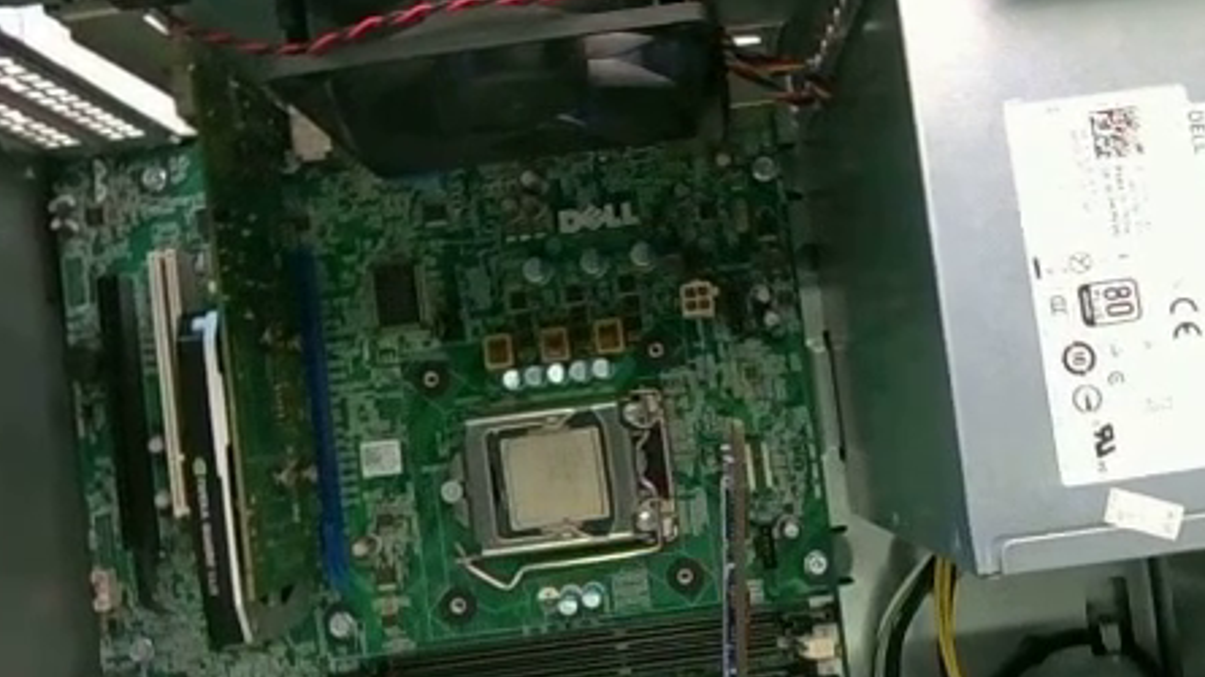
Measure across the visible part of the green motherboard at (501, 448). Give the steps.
Physical span ≈ 24.2 cm
Edge pixels: (84, 483), (815, 422)
Apparent span = √((815 − 84)² + (483 − 422)²) = 734 px
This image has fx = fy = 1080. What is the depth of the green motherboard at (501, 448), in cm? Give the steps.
Depth = focal length × physical span / apparent span = 1080 × 24.2 / 734 = 35.6 cm
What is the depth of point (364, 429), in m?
0.354
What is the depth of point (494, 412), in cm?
35.2
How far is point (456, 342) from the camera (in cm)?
35.5
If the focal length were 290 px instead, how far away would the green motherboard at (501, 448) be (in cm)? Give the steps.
Depth = focal length × physical span / apparent span = 290 × 24.2 / 734 = 9.6 cm
